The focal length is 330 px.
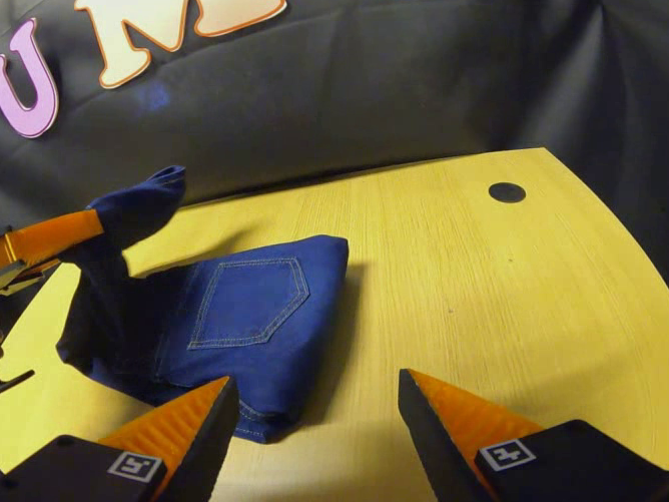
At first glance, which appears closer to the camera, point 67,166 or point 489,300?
point 489,300

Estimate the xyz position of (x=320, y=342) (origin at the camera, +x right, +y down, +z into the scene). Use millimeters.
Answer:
(-10, 85, 252)

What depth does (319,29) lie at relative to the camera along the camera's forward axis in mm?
366

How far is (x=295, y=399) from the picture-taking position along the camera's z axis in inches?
8.53

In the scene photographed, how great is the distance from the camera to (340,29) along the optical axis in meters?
0.366

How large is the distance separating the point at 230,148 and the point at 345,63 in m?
0.255

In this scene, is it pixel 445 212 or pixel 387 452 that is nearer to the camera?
pixel 387 452

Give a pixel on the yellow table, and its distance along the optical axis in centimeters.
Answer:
[495, 308], 28.4 centimeters

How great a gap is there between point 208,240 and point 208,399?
42.9 cm

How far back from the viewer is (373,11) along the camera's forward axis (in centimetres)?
34.2

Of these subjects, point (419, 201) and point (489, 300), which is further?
point (419, 201)

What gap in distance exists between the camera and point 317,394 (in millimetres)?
262

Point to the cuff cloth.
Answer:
(139, 202)

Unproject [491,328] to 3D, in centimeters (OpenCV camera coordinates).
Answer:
(14.9, 8.3, 26.9)

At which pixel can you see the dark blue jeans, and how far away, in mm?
[244, 318], 283 mm

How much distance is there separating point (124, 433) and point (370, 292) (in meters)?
0.291

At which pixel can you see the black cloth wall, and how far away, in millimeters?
[375, 77], 423 millimeters

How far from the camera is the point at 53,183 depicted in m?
0.530

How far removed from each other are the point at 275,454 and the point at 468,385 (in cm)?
17.6

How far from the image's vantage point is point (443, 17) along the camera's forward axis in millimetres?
341

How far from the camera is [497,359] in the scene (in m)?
0.243
